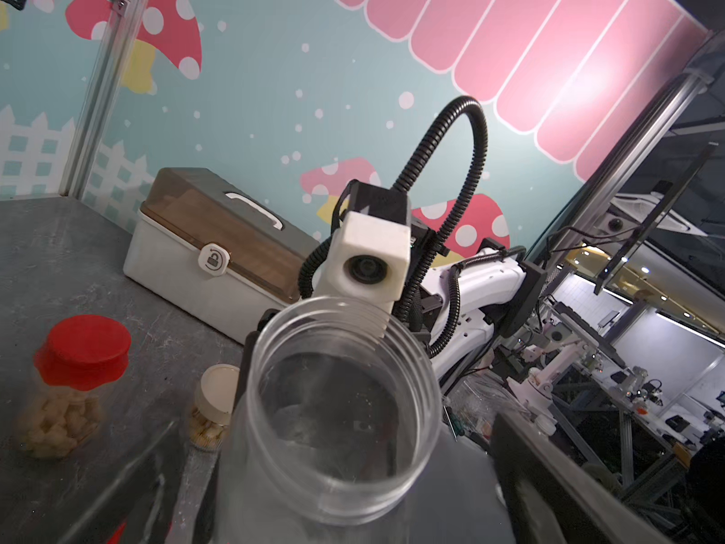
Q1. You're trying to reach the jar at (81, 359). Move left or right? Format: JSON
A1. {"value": "left"}

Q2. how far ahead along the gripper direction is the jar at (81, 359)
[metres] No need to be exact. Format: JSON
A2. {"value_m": 0.14}

